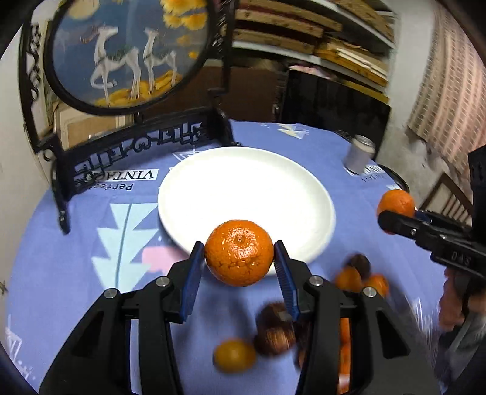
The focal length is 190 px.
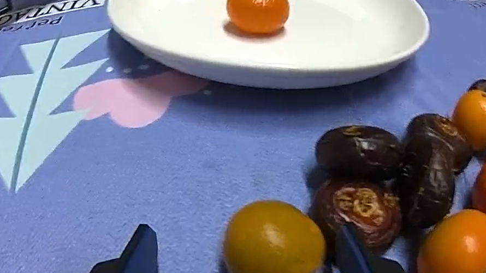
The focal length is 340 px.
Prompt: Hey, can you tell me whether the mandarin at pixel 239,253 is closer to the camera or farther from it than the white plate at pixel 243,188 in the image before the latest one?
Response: closer

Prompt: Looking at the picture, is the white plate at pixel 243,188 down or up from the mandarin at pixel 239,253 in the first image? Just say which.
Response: up

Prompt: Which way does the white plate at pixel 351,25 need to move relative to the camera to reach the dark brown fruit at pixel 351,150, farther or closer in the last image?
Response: closer

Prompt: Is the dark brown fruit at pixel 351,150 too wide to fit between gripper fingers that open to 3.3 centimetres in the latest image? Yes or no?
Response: no

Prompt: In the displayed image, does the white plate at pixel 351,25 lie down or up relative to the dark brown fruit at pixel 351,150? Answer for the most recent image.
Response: up

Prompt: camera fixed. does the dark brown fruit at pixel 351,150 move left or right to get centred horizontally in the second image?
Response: left

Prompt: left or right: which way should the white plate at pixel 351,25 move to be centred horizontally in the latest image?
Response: left

